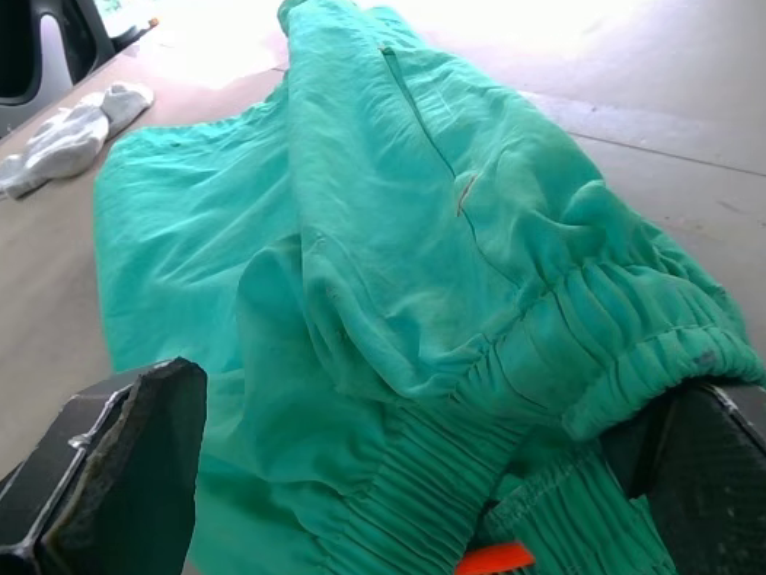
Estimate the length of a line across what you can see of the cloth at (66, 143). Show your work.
Physical size ≈ 14.0 cm
Endpoints: (11, 197), (128, 84)
Apparent size = √((128 - 11)² + (197 - 84)²) = 163 px
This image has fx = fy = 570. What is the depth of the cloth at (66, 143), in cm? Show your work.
Distance from the camera = focal length · physical size / apparent size = 570 · 14.0 / 163 = 49.0 cm
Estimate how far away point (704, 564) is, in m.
0.07
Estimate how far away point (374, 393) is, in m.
0.12
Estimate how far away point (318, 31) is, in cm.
24.9
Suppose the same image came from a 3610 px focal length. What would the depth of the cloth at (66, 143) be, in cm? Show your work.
Distance from the camera = focal length · physical size / apparent size = 3610 · 14.0 / 163 = 310.1 cm
